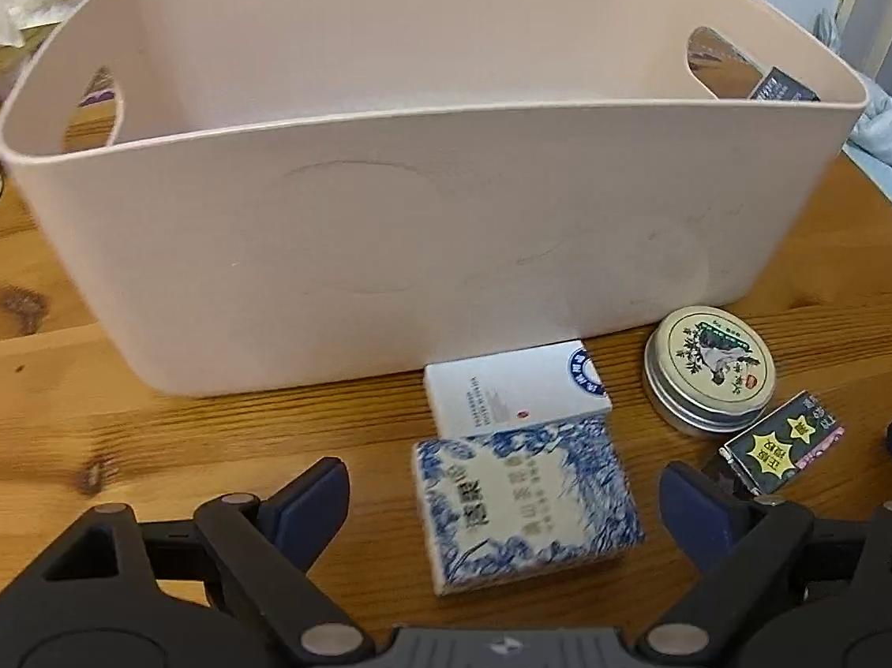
Could you tell me the width of the blue cartoon tissue pack at (511, 504) (millimetres)? Just the number.
Answer: 63
What is the distance between the camera and the blue cartoon tissue pack at (511, 504) (millimetres)? Just the number.
Answer: 169
From where this photo was taken, how far away is the beige plastic bin at (406, 145) (millimetres)? Just the number.
Answer: 125
